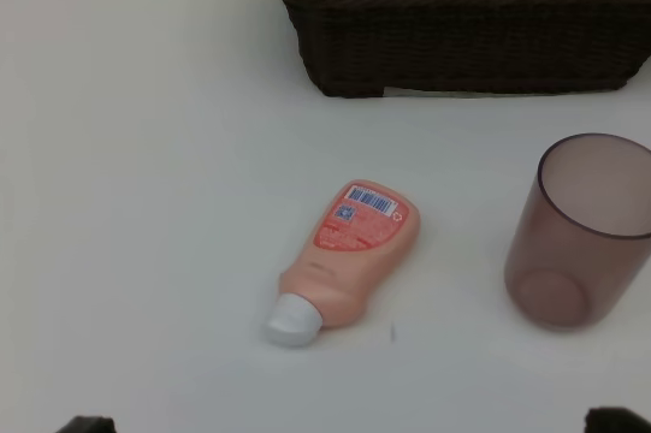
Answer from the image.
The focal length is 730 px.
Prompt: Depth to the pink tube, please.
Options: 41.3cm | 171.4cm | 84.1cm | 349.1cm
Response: 41.3cm

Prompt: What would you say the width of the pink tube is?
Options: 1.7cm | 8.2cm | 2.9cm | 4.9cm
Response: 4.9cm

